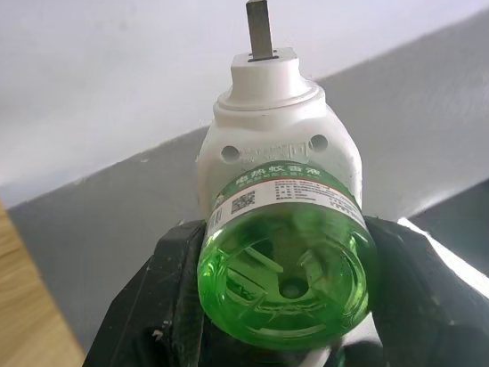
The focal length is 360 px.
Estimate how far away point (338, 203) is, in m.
0.078
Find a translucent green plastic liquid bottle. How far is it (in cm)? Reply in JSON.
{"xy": [287, 272], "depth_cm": 7.9}
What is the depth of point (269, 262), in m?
0.078
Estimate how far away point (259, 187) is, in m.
0.081
